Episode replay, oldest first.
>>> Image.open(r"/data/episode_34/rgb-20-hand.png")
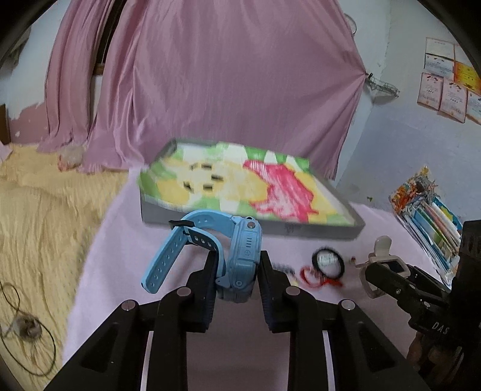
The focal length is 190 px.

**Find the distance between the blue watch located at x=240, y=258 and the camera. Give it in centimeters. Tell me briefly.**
Maybe 9.5 cm.

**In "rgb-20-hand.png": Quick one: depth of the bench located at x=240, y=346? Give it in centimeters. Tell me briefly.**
Roughly 12.0 cm.

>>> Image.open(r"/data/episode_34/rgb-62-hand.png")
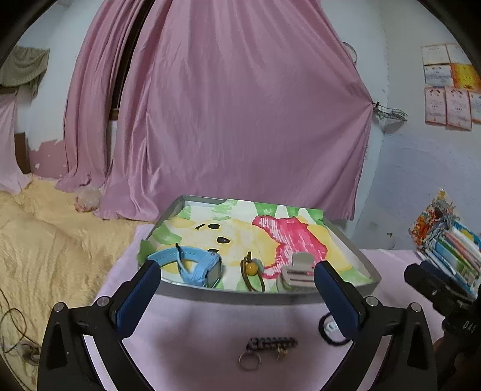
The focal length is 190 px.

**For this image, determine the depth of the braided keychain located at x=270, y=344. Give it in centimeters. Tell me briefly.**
It's 14.5 cm away.

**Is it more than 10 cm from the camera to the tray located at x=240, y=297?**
yes

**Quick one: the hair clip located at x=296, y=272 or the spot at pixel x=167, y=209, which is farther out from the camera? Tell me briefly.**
I'd go with the spot at pixel x=167, y=209.

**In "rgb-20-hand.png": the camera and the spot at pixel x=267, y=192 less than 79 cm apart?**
yes

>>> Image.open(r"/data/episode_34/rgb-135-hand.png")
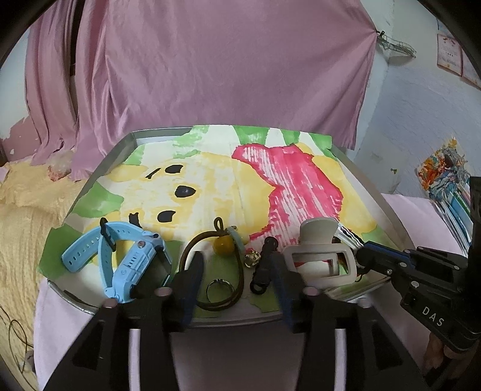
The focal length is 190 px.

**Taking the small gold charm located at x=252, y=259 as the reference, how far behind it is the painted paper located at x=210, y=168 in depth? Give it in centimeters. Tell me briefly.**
Roughly 9.2 cm farther from the camera.

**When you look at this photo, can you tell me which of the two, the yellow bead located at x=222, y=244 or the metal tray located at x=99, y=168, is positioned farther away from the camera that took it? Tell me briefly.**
The farther one is the metal tray.

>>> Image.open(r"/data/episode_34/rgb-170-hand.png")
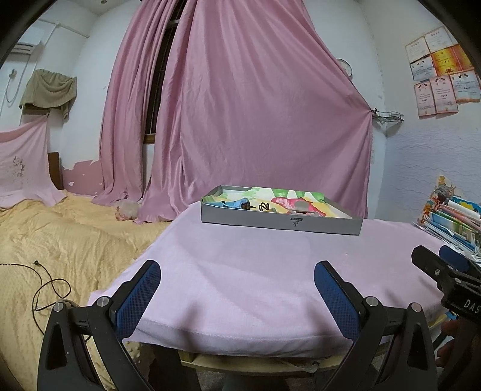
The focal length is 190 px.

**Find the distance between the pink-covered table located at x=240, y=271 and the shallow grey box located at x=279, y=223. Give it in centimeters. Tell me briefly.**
15.7 cm

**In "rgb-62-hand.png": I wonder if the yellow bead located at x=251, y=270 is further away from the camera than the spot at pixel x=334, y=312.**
yes

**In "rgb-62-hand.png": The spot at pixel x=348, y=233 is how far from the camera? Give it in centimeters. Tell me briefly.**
133.7 cm or so.

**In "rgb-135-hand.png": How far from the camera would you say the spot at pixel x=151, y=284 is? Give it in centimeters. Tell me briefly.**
About 10.0 cm.

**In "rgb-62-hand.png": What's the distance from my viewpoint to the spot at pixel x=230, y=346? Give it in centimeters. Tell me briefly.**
I'd estimate 14.4 cm.

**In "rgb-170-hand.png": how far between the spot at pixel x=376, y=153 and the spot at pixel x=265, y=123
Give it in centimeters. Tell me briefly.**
My estimate is 96.3 cm.

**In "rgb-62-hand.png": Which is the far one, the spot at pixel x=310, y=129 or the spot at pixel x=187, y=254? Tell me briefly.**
Looks like the spot at pixel x=310, y=129.

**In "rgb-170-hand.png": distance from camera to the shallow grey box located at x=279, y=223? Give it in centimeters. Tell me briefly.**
I'd say 33.8 cm.

